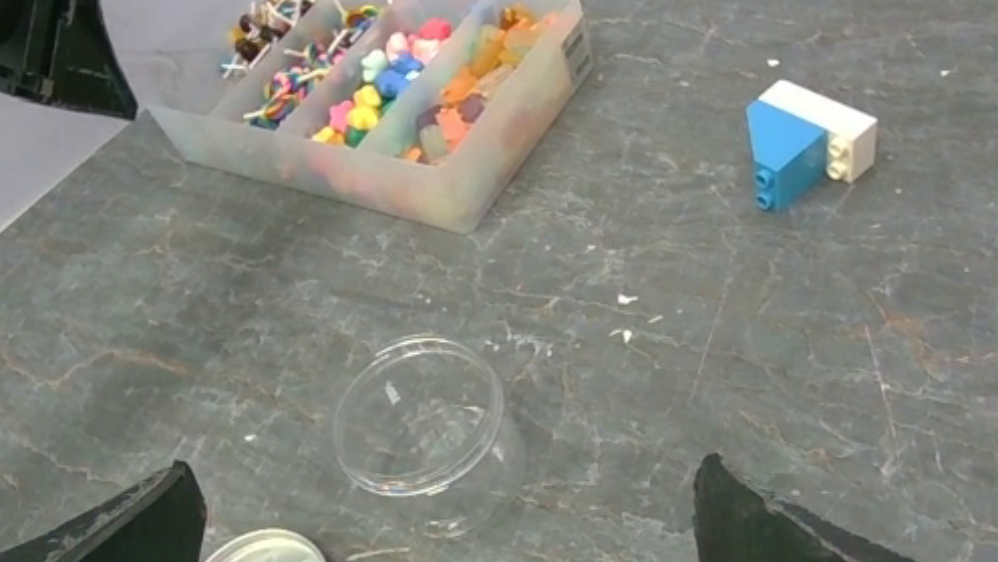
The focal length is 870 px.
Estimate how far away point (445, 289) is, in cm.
52.2
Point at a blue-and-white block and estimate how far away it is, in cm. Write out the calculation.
Location: (787, 139)
Edges: (786, 111), (786, 208)
Size in the image = 208 − 111 = 97 px
Physical size ≈ 5.2 cm
Depth = focal length × physical size ÷ size in the image = 870 × 5.2 ÷ 97 = 46.6 cm
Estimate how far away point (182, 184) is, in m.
0.672
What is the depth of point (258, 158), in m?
0.618
